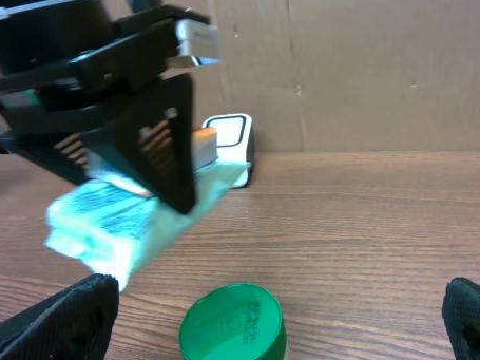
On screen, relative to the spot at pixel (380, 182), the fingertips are lower.
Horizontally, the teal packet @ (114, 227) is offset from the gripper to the left.
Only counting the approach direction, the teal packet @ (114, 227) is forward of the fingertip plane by 7 centimeters.
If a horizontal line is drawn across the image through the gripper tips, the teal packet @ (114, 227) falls above it.
